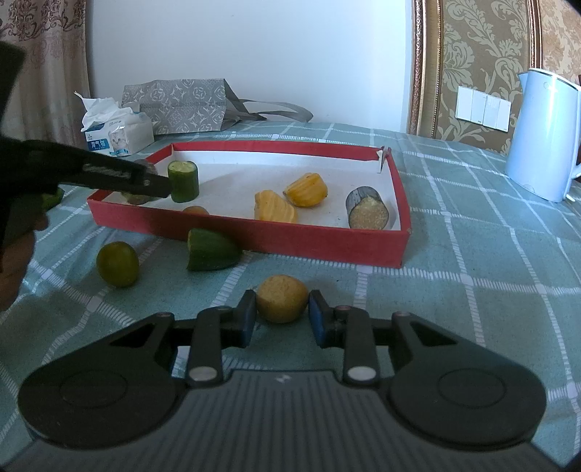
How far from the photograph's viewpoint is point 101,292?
176mm

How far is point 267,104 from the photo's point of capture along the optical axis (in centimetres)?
59.3

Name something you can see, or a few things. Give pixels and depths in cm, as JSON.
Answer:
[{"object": "small yellow fruit", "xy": [282, 298], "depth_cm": 13.5}, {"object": "tablecloth", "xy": [472, 290], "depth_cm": 17.0}]

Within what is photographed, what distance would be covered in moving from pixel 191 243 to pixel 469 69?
0.75m

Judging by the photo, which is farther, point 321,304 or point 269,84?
point 269,84

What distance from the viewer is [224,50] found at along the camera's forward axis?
0.71 meters

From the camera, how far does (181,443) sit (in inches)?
1.36

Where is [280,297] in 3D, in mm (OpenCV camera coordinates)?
(-1, 34, 135)

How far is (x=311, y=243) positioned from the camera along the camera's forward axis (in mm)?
197

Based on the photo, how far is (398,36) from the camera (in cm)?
56.1

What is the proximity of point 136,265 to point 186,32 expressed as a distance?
88.5 cm

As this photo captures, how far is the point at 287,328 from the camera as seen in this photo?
0.488 ft

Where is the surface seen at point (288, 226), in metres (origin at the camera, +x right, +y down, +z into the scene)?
(0.005, -0.003, 0.193)

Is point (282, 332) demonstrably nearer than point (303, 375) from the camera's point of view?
No

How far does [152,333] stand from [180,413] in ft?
0.12

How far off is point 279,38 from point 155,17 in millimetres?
492

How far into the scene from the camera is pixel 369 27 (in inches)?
22.47

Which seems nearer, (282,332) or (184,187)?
(282,332)
